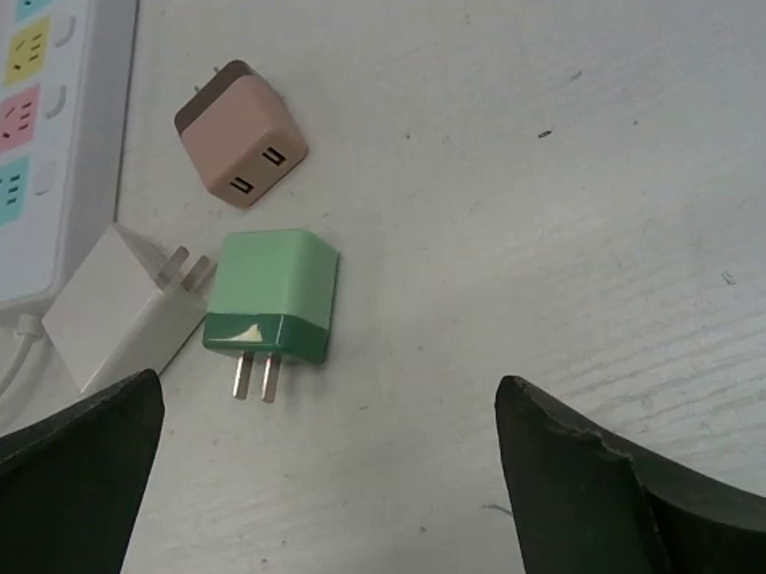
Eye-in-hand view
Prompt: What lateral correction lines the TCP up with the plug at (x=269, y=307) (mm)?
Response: left: 23 millimeters

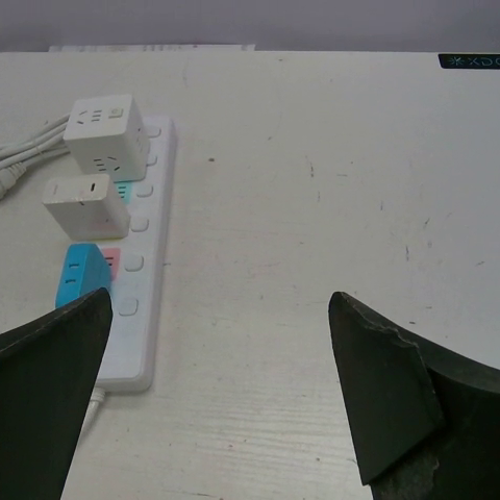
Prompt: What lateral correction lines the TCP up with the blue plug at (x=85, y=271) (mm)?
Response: left: 101 millimeters

